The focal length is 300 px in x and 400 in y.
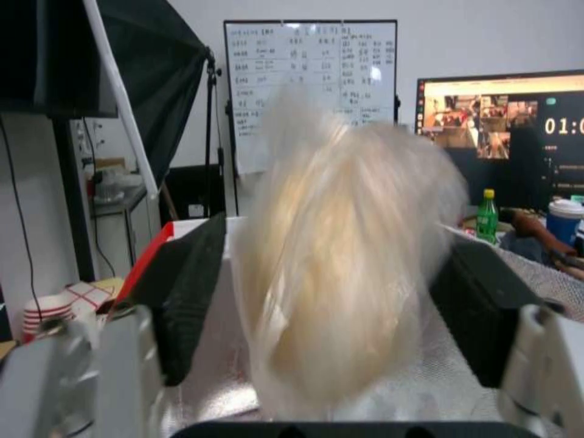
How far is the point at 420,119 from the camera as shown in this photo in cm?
114.2

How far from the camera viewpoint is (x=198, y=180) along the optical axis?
2.456 m

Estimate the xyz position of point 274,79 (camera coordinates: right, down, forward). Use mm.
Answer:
(-134, -832, 2359)

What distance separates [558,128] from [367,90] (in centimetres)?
171.0

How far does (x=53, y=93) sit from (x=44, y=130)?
9.30 inches

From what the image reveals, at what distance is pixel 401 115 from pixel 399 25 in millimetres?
579

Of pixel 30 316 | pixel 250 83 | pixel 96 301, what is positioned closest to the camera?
pixel 30 316

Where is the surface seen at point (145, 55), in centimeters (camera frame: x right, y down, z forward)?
(-50.6, -42.5, 101.7)

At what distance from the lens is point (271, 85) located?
236.1cm

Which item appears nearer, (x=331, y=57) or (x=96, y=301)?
(x=96, y=301)

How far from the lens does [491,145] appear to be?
1.071 metres

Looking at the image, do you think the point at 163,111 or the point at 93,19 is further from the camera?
the point at 163,111

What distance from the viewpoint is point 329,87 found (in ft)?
8.139

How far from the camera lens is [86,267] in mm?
1152

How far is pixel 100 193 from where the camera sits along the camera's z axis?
59.33 inches

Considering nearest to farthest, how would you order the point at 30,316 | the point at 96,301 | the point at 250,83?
the point at 30,316 < the point at 96,301 < the point at 250,83

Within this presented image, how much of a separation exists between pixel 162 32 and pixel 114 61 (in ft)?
0.656

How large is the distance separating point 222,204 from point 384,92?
1.600 metres

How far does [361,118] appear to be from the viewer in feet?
8.530

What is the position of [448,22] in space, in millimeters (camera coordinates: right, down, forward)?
(1419, -1325, 2637)

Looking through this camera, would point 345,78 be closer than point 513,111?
No

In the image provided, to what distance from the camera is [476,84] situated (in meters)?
1.068

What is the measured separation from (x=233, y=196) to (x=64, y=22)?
1.712 metres
